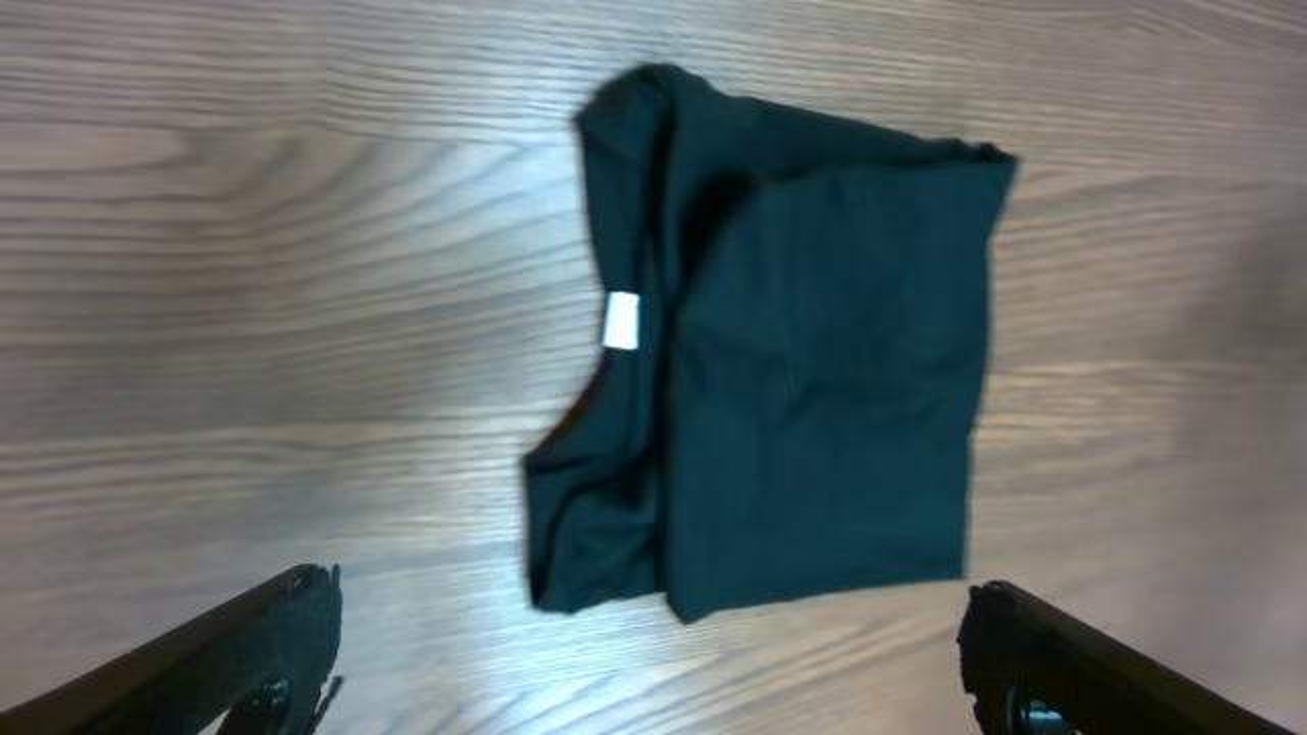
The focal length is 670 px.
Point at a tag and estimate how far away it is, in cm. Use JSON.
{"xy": [623, 303], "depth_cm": 31.5}
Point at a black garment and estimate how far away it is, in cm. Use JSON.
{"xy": [750, 476], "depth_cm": 33.7}
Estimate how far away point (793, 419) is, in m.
0.342
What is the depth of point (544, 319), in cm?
31.8
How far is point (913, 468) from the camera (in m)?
0.362
